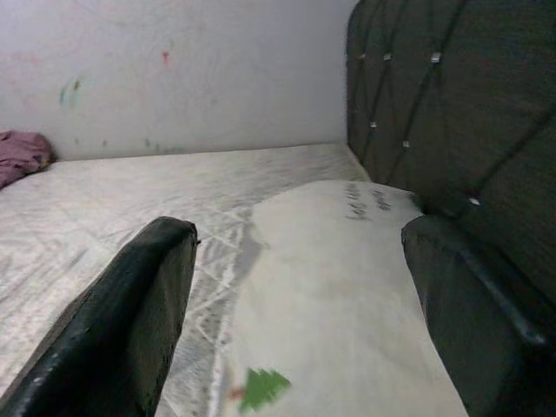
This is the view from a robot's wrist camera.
> Looking at this photo, what's the depth of the spot at pixel [317, 160]?
About 50.2 inches.
> Measure the spot at pixel [526, 33] to the spot at pixel [19, 157], straight line.
About 62.3 inches.
> Less than 30 inches from the camera: is that where the spot at pixel [493, 122] is? Yes or no?
Yes.
> Estimate the distance that separates the spot at pixel [493, 122] and the spot at pixel [317, 160].
About 33.4 inches.
> The spot at pixel [526, 33] or the spot at pixel [433, 197], farther from camera?
The spot at pixel [433, 197].
> depth from camera for the spot at pixel [19, 157]
About 52.5 inches.
> depth of the spot at pixel [427, 261]
About 3.6 inches.
> Guess how far the spot at pixel [430, 42] is from the lens.
About 23.8 inches.
